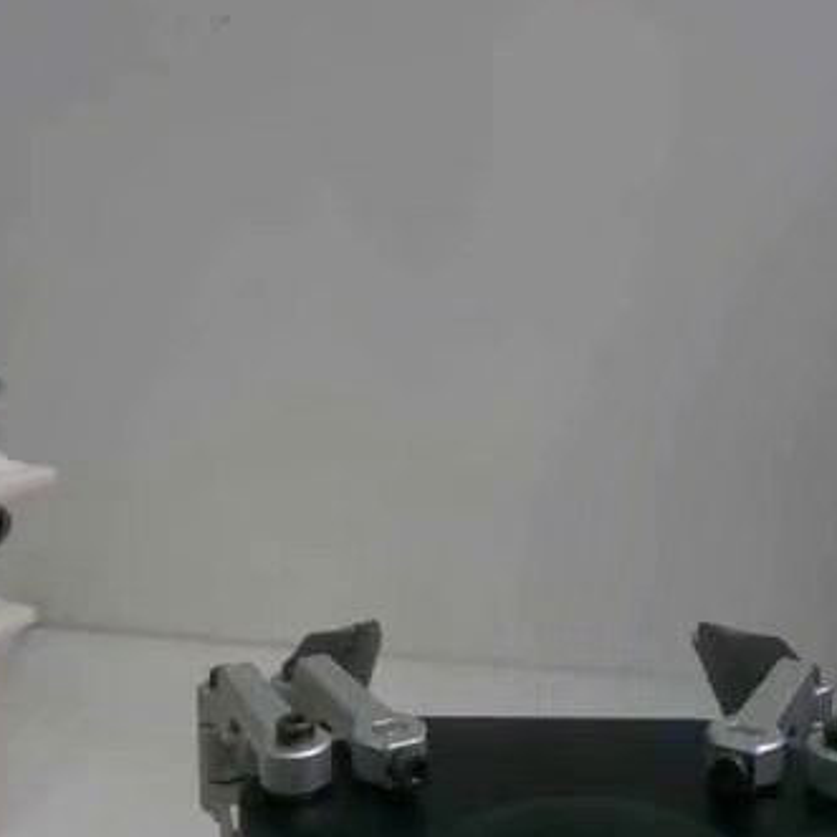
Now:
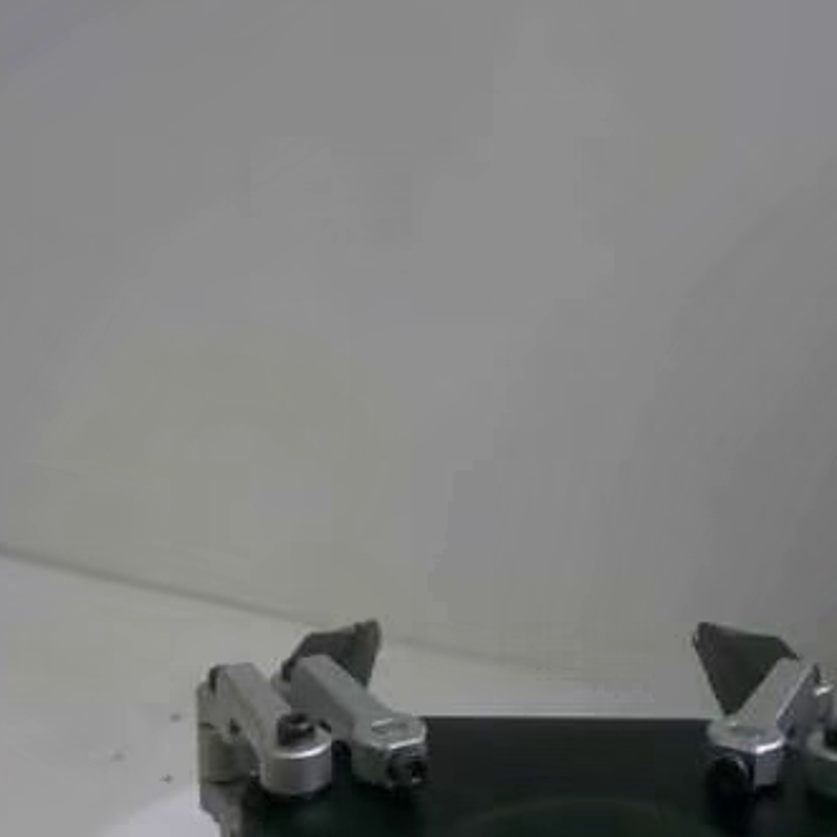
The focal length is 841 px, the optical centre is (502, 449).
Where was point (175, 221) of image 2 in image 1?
[235, 306]
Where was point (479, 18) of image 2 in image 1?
[489, 86]
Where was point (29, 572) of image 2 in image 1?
[140, 648]
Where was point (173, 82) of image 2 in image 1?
[218, 182]
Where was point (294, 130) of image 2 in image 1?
[334, 209]
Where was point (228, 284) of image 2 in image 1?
[290, 357]
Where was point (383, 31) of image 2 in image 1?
[403, 109]
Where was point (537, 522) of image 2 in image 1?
[604, 536]
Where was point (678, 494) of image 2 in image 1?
[733, 492]
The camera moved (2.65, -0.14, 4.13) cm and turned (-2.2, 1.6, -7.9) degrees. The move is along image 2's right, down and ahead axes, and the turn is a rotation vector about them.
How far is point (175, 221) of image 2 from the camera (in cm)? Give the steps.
Match in image 1: (235, 306)
Lens distortion: small
With the camera's turn undone = (235, 306) rotated by (2.2, -1.6, 7.9) degrees = (232, 233)
Shift in x = 232 - 175 = 57 px
Pixels from centre = 232 - 502 = -270 px
Depth = (focal length × move right - pixels from centre × move ahead) / shift = (841 × 2.65 - (-270) × 4.13) / 57 = (2228.65 - (-1115.1)) / 57 = 3343.75 / 57 = 58.7 cm
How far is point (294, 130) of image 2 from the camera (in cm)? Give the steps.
Match in image 1: (334, 209)
Lens distortion: small
With the camera's turn undone = (334, 209) rotated by (2.2, -1.6, 7.9) degrees = (345, 149)
Shift in x = 345 - 294 = 51 px
Pixels from centre = 345 - 502 = -157 px
Depth = (focal length × move right - pixels from centre × move ahead) / shift = (841 × 2.65 - (-157) × 4.13) / 51 = (2228.65 - (-648.41)) / 51 = 2877.06 / 51 = 56.4 cm
